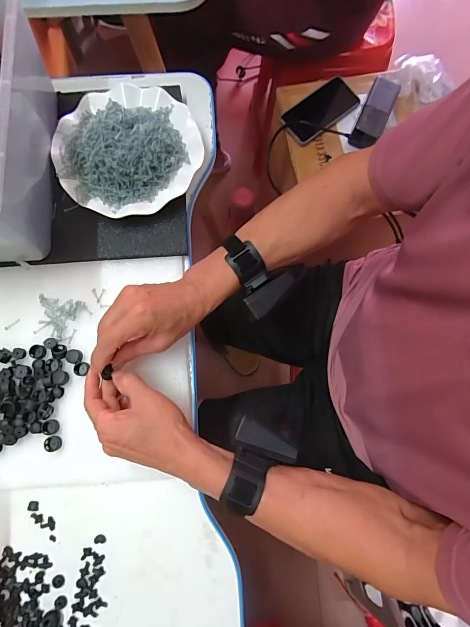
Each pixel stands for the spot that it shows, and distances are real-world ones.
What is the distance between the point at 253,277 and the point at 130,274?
0.160 meters

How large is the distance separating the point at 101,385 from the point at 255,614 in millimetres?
926

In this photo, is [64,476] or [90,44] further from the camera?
[90,44]

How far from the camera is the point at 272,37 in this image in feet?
2.358

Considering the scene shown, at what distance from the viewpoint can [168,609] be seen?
38.4cm

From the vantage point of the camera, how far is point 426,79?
2.210 feet

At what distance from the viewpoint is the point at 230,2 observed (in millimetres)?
658

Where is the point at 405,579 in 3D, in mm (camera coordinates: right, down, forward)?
(142, 222, 293)

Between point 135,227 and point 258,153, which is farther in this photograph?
point 258,153

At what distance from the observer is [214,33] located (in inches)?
28.50

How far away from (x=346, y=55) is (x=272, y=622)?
140.9 centimetres

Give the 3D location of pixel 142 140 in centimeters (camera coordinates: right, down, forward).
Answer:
(-11.1, -20.7, 42.1)

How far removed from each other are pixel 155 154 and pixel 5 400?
338mm

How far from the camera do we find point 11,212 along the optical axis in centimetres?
37.2

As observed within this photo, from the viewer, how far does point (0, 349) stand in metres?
0.421

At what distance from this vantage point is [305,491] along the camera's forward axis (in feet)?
1.114

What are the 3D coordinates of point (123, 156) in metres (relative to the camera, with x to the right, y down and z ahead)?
(-0.132, -0.186, 0.415)

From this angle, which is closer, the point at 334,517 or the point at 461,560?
the point at 461,560

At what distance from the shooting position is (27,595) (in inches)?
15.09

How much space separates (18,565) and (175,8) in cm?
70.9

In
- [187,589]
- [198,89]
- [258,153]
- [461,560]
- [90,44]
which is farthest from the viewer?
[90,44]

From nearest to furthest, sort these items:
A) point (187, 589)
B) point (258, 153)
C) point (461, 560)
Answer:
point (461, 560) < point (187, 589) < point (258, 153)

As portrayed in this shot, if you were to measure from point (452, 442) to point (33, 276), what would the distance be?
19.07 inches
